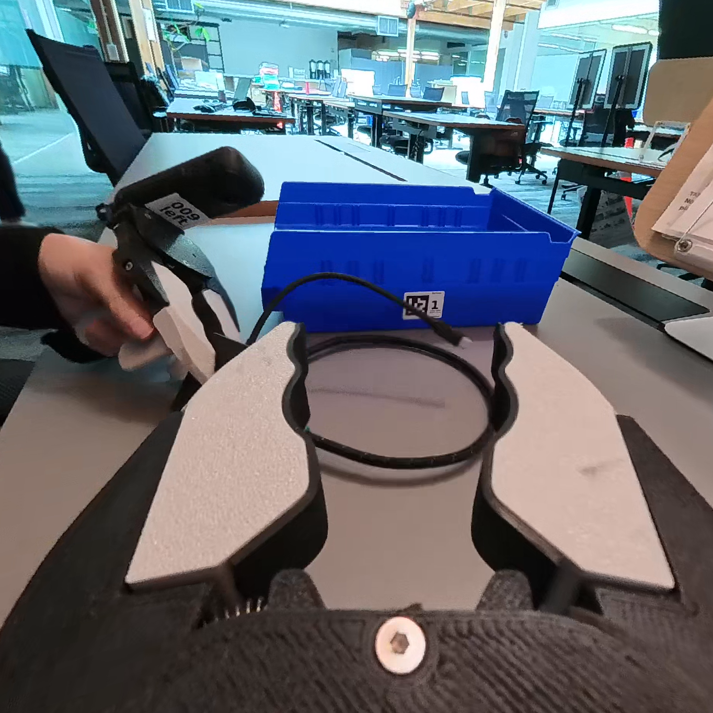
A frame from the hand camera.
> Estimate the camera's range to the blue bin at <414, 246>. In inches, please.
about 14.4 in
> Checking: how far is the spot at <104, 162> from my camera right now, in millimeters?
about 1120 mm
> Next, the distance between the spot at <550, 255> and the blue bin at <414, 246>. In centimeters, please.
about 13.4 cm
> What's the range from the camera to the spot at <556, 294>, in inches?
about 19.7 in
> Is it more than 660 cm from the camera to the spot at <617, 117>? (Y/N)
N
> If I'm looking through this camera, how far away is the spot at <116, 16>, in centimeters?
about 414.0 cm
